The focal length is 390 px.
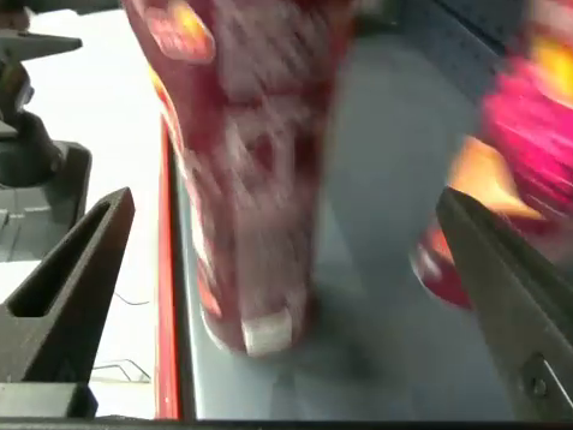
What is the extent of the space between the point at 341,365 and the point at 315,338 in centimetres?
2.1

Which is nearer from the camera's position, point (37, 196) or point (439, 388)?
point (439, 388)

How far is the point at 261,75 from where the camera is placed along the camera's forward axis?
0.11 metres

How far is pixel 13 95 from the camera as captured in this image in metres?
0.41

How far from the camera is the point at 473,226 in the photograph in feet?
0.35

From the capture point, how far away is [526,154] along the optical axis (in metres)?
0.17

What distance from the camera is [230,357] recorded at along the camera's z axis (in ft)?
0.72

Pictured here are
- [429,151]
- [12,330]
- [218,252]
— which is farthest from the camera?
[429,151]

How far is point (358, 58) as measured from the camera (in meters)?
0.44

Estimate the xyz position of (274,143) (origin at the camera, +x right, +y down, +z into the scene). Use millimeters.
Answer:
(-4, -23, 125)

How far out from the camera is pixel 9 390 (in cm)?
6.0

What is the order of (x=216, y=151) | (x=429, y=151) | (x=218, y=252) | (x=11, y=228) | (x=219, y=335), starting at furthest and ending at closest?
(x=11, y=228)
(x=429, y=151)
(x=219, y=335)
(x=218, y=252)
(x=216, y=151)

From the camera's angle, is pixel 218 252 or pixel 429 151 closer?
pixel 218 252

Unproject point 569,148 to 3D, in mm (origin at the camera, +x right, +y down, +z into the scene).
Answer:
(108, -25, 158)

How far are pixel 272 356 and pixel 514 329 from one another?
0.500 feet

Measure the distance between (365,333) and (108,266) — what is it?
0.563 ft

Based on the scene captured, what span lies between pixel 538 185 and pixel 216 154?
5.37 inches

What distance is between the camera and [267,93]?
110mm

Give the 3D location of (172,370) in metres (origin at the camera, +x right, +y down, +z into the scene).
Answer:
(-0.064, 0.088, 0.215)

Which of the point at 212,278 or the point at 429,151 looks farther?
the point at 429,151

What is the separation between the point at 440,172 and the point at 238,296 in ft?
0.70

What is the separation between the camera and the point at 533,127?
6.39 inches
